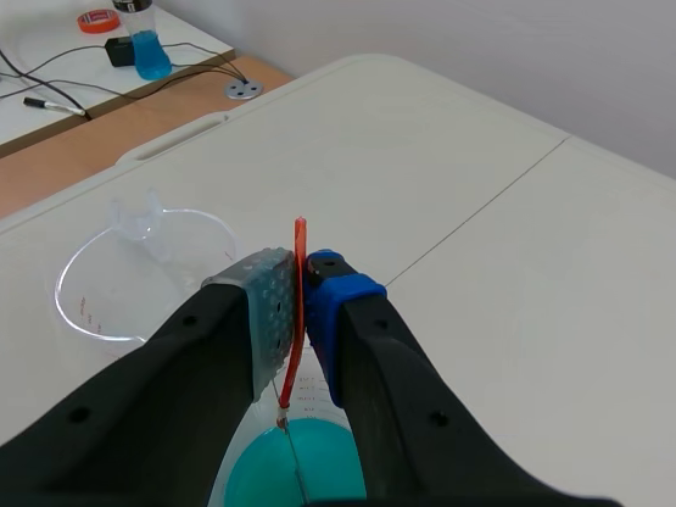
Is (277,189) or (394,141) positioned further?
(394,141)

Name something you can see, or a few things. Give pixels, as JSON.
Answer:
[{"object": "handle", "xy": [301, 232]}]

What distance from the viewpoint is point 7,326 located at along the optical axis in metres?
0.333

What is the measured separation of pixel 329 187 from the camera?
426 mm

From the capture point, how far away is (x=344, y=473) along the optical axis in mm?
242

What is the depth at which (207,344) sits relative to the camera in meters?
0.084

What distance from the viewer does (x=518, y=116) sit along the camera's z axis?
486 millimetres

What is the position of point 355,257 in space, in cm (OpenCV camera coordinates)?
(1.3, 0.3, 37.3)

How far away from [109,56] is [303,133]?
73.0 centimetres

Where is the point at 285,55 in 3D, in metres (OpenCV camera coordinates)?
(-0.105, -0.398, 0.959)

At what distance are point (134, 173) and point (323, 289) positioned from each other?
15.09 inches

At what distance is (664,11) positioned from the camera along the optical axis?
47.2cm

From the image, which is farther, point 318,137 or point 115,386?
point 318,137

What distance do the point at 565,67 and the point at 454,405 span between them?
2.036 ft

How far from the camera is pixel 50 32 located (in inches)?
44.06

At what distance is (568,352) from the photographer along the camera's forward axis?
1.032 feet

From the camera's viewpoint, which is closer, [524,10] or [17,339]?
[17,339]

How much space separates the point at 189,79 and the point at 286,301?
974 mm
